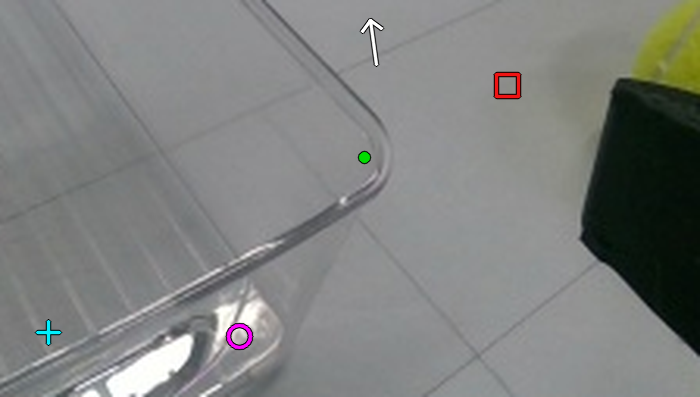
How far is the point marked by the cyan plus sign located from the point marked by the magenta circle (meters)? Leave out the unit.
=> 0.044
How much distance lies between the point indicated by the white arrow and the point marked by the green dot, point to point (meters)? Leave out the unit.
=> 0.062
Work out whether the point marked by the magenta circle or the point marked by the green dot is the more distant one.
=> point marked by the green dot
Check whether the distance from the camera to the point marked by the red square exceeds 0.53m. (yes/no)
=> No.
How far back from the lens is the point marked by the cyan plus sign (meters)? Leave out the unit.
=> 0.147
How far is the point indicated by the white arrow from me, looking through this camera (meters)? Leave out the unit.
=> 0.237
